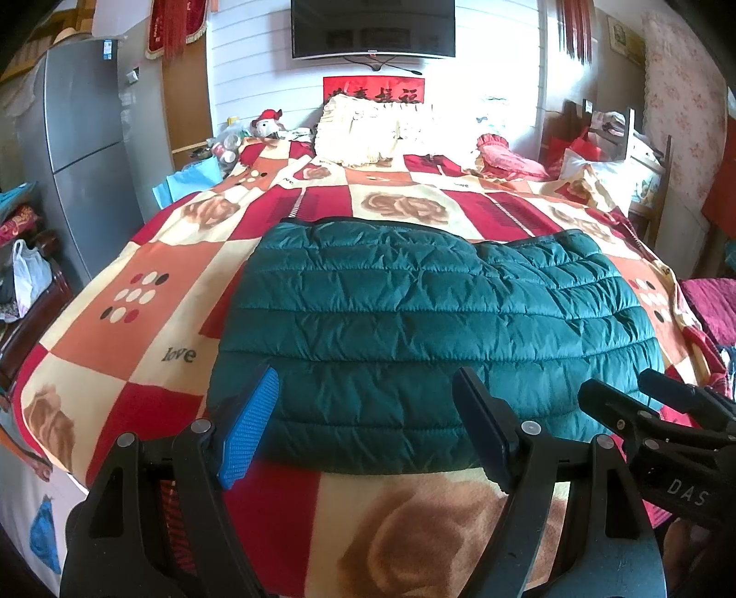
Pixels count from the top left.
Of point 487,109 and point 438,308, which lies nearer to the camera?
Point 438,308 sits closer.
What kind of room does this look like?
A lived-in bedroom
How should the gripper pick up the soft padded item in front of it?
Pinch a fold of the fabric near an edge and lift it slowly so it doesn't slip.
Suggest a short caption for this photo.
Gripper facing a green quilted item
